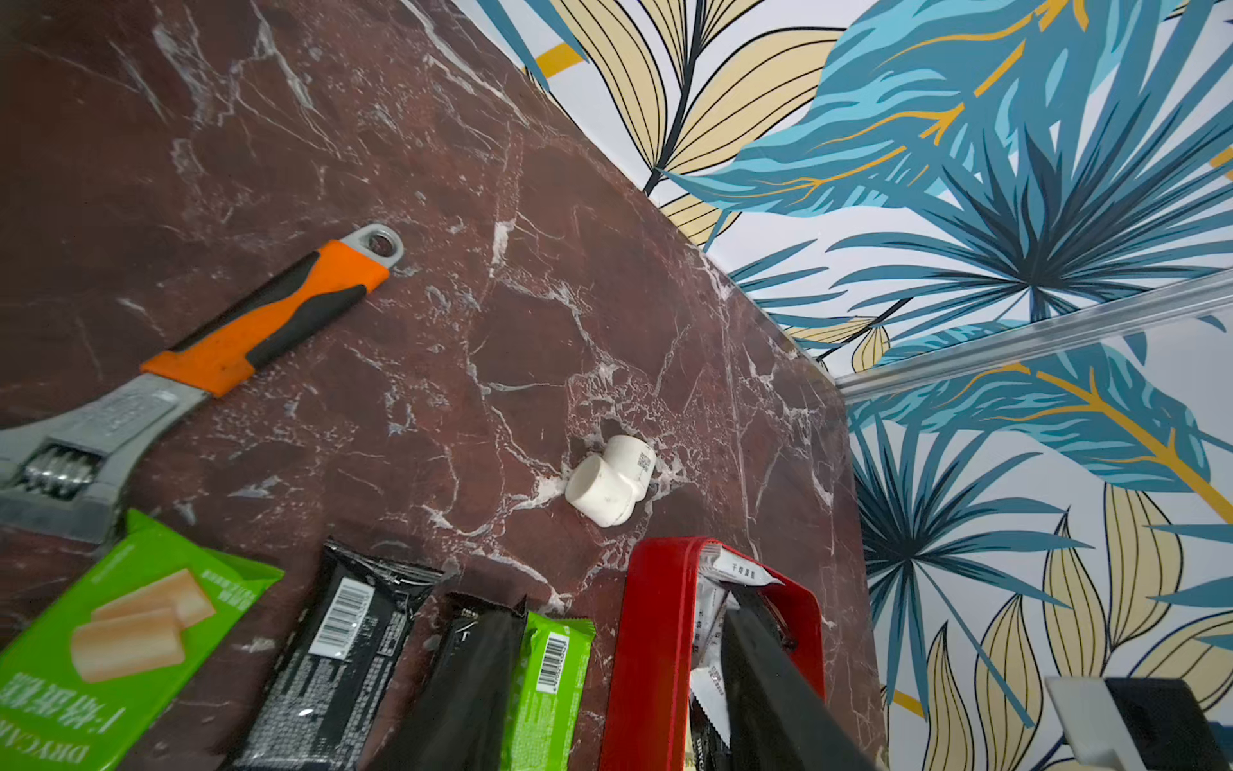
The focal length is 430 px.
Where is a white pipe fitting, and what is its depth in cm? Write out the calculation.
Position in the image: (610, 480)
Edge pixels: (585, 515), (640, 440)
Size in the image = sqrt((640 - 585)^2 + (515 - 440)^2) = 93 px
Actual size ≈ 6.1 cm
Depth = focal length * actual size / size in the image = 430 * 6.1 / 93 = 28.2 cm
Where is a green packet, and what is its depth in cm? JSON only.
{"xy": [109, 654], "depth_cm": 13.8}
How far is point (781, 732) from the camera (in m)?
0.063
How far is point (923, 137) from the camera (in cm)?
41.4
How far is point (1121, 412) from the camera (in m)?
0.544
